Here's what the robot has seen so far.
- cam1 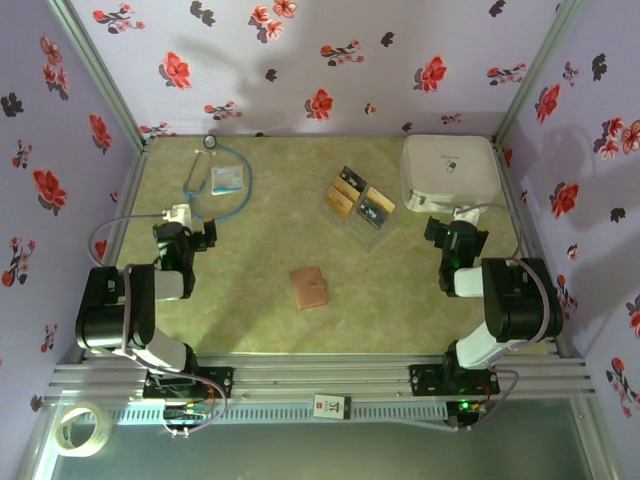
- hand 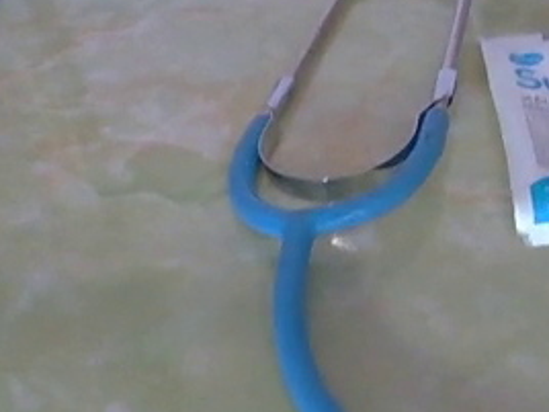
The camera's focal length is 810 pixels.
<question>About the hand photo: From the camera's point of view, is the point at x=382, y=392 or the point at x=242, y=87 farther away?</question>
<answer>The point at x=242, y=87.</answer>
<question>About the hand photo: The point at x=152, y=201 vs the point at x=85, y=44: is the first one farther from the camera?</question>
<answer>No.</answer>
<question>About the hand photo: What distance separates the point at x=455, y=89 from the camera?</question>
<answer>Approx. 28.5 cm.</answer>
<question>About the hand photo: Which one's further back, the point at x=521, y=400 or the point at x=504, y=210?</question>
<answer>The point at x=504, y=210.</answer>
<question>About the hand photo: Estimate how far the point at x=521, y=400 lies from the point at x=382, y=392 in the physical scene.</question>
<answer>Approx. 3.4 cm.</answer>
